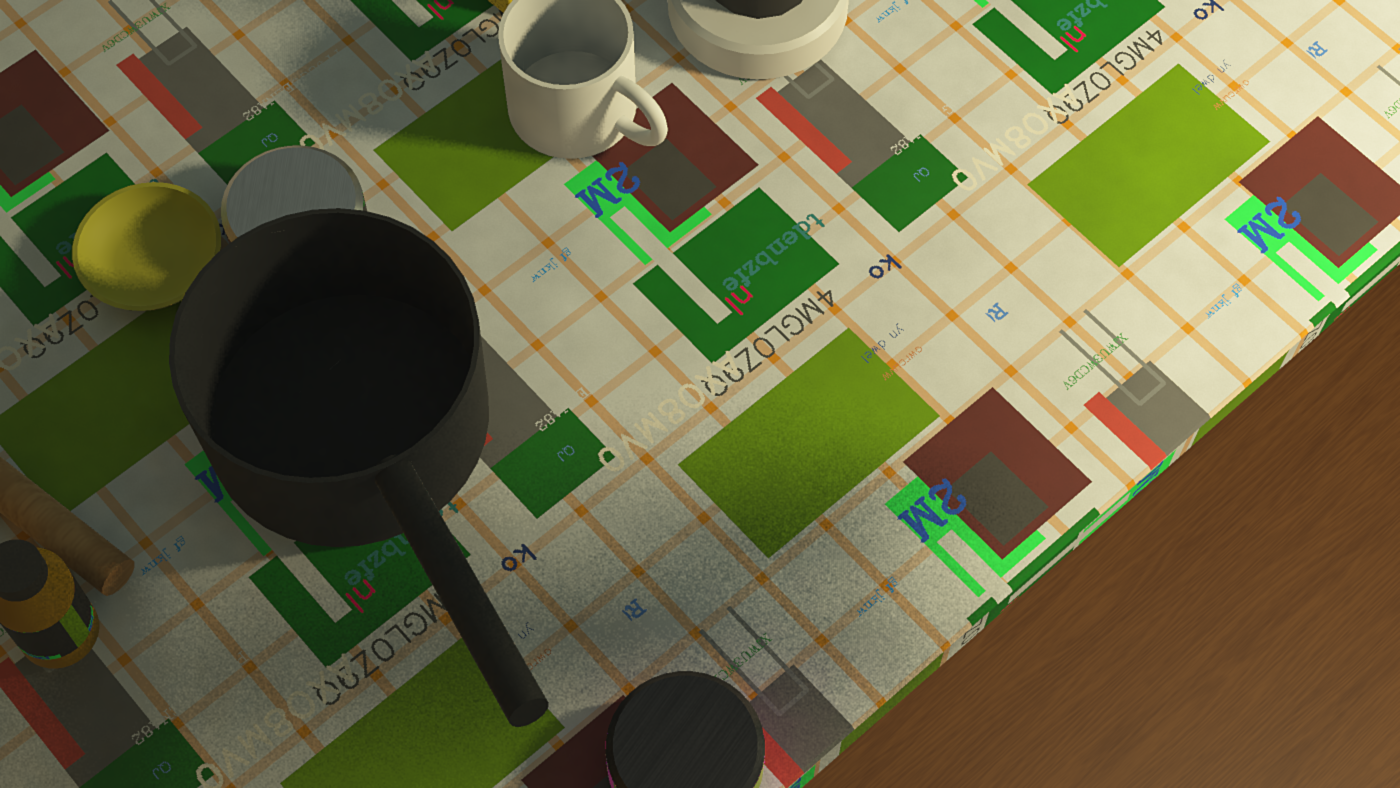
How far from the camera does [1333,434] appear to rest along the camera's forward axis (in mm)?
2157

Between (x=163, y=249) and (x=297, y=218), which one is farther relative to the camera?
(x=163, y=249)

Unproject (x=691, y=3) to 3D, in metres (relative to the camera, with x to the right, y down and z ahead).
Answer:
(-0.005, -0.244, 1.422)

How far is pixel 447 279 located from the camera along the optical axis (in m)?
1.292

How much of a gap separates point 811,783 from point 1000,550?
2.481 feet

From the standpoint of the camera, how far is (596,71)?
1.436m

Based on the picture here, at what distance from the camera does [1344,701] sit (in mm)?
2039

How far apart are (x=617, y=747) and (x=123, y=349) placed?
0.395m

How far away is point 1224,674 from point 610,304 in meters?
0.915

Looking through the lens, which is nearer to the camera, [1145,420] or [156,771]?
[156,771]

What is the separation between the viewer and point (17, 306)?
136.5cm

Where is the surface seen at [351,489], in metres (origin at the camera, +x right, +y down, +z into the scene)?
(-0.187, 0.051, 1.224)

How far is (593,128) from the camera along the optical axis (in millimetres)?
1387

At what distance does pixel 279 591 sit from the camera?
1284 millimetres

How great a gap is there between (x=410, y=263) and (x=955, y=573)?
1.179ft

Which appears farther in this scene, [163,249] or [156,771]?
[163,249]

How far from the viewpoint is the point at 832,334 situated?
4.455 feet
